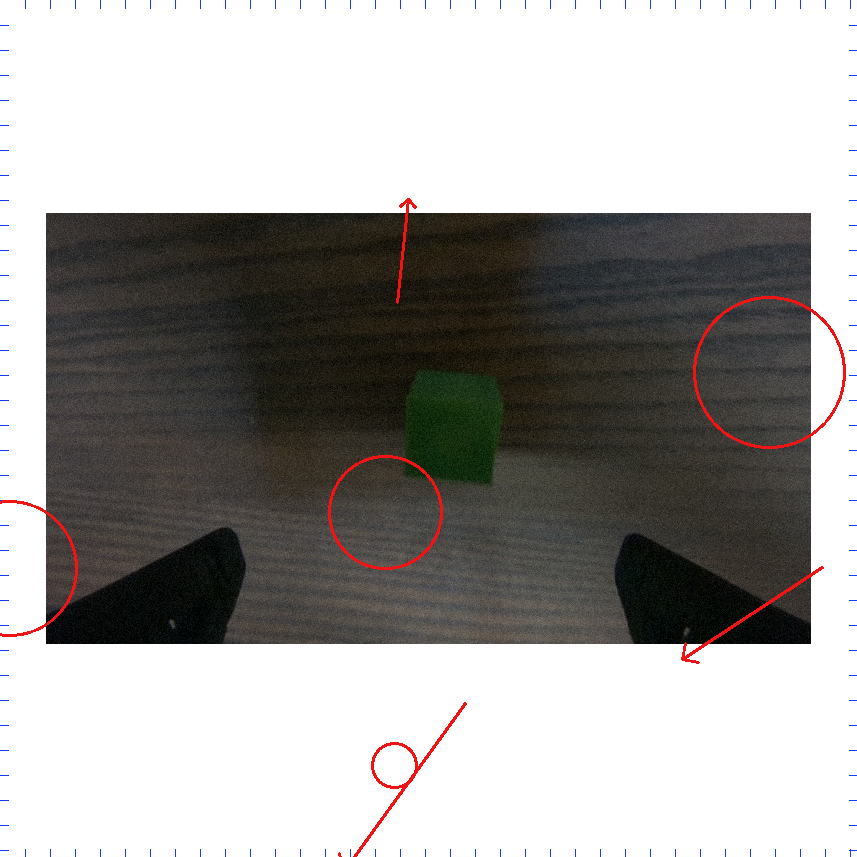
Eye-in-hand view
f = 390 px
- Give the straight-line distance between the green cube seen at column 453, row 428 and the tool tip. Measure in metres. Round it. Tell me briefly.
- 0.03 meters, roughly.
